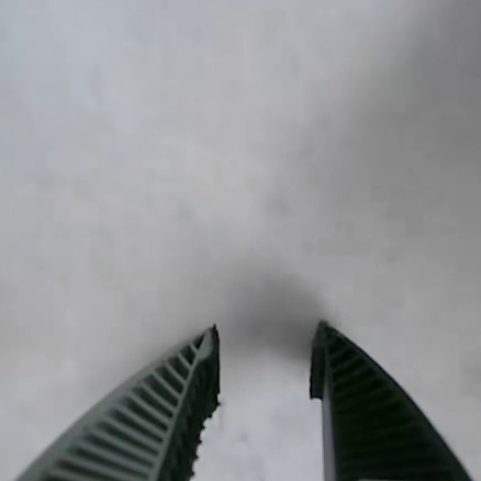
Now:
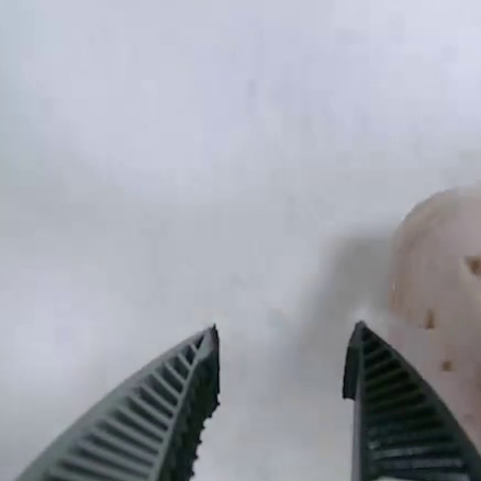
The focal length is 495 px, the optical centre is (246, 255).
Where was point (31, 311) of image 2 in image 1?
out of view
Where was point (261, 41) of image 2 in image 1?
out of view
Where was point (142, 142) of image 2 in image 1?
out of view
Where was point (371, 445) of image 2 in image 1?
on the gripper
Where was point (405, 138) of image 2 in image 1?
out of view
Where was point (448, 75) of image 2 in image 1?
out of view
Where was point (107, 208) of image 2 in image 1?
out of view
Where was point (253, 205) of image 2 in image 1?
out of view
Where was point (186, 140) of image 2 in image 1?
out of view
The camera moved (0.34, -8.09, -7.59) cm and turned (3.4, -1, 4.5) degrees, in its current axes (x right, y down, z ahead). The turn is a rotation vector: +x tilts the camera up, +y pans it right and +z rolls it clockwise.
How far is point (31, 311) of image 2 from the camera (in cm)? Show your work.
In image 1: out of view, so can't triangulate
Depth ~ 19.0 cm
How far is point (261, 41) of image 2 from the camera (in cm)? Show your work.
In image 1: out of view, so can't triangulate
Depth ~ 16.3 cm
